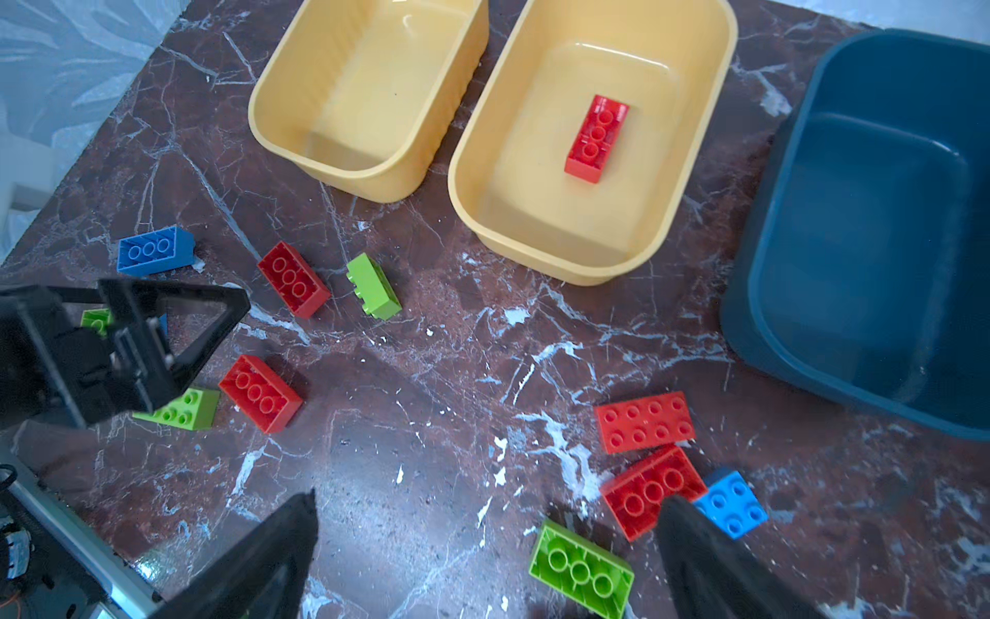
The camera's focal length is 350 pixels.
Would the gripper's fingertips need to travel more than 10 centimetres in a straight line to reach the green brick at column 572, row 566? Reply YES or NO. YES
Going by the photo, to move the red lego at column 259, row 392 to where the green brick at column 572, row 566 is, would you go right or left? right
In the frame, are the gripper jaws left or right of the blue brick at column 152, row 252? right
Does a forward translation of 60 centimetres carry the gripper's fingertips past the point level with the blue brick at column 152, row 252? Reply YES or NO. YES
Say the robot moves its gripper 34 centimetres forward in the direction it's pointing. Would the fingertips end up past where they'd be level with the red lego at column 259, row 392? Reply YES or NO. YES
